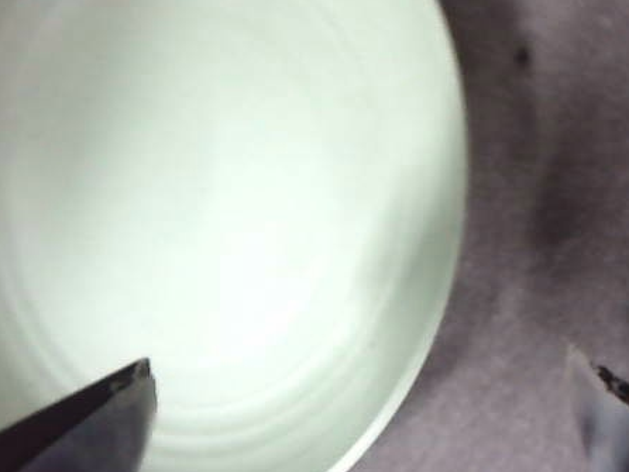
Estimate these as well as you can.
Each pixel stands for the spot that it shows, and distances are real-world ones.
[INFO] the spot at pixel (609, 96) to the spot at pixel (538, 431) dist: 8 centimeters
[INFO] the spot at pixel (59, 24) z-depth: 22 centimeters
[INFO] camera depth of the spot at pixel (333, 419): 17 centimeters
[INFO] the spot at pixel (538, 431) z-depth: 15 centimeters
